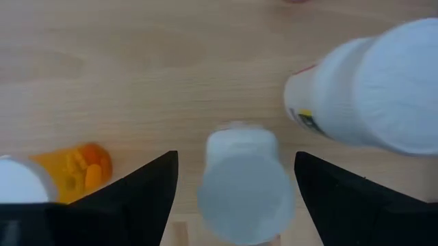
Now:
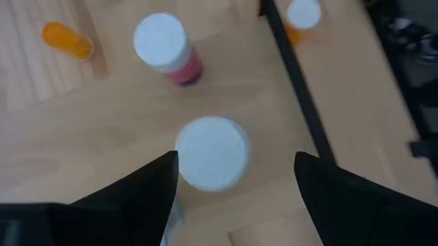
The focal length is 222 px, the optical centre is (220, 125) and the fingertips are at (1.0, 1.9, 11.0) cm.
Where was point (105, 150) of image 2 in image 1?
[148, 66]
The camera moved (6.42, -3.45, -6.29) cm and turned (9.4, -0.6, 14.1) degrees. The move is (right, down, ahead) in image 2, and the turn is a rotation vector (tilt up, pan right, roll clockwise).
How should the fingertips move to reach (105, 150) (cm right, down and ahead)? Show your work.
Same point in image 1: (148, 66)
Lens distortion: small
Without the rotation = (148, 66) rotated by (-9.4, 0.6, -14.1) degrees = (145, 122)
Disparity in x = 145 − 105 = 40 px
Pixels from centre = 145 − 220 = -75 px
Depth = (focal length × move right − pixels from centre × move ahead) ÷ disparity = (222 × 6.42 − (-75) × (-6.29)) ÷ 40 = (1425.24 − 471.75) ÷ 40 = 953.49 ÷ 40 = 23.8 cm
Right of the camera = (x − centre x) × depth ÷ focal length = (105 − 220) × 23.8 ÷ 222 = -12.3 cm
Down from the camera = (y − centre y) × depth ÷ focal length = (150 − 125) × 23.8 ÷ 222 = 2.7 cm
From the fingertips = (right, down, depth) − fingertips = (-12.3, 2.7, 23.8) − (1.0, 1.9, 11.0) = (-13.3, 0.8, 12.8) cm
Would closing now pinch that exact spot? no
